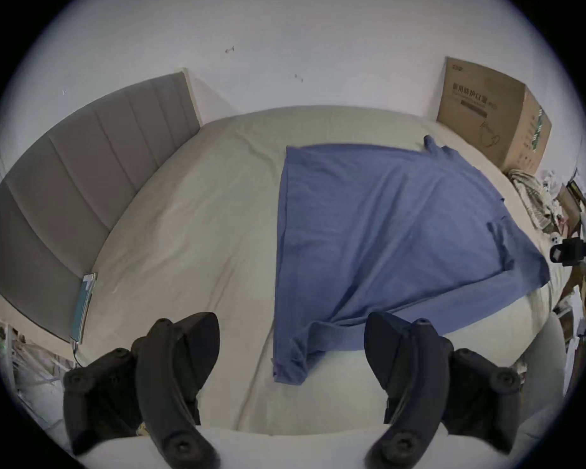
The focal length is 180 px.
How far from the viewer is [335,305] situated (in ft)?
0.613

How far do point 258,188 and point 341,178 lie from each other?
165 mm

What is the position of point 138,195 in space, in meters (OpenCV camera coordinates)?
(-0.480, -0.125, 0.414)

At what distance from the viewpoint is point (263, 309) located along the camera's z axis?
192mm

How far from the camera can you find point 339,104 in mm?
814

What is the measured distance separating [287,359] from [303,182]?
0.290m

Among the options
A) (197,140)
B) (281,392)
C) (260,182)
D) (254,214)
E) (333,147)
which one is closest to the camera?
(281,392)

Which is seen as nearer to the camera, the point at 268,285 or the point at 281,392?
the point at 281,392

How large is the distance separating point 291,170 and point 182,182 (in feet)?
0.940

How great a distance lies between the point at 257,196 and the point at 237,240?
10.3cm

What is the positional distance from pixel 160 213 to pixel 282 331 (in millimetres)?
355

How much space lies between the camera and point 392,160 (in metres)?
0.383

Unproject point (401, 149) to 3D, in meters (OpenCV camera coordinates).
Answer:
(0.302, -0.238, 0.409)

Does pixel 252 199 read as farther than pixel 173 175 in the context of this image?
No

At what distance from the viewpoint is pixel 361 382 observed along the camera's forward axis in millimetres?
130

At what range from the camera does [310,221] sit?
269 mm

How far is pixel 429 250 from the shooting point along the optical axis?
21.7cm

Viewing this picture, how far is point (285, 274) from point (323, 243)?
0.067 m

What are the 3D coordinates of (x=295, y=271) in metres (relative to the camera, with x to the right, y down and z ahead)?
(0.003, 0.045, 0.219)

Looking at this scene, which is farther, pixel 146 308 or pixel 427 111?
pixel 427 111

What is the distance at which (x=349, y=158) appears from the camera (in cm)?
39.1

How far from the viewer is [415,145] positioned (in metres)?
0.456

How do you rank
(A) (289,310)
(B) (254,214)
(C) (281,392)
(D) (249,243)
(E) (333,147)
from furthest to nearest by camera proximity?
(E) (333,147)
(B) (254,214)
(D) (249,243)
(A) (289,310)
(C) (281,392)
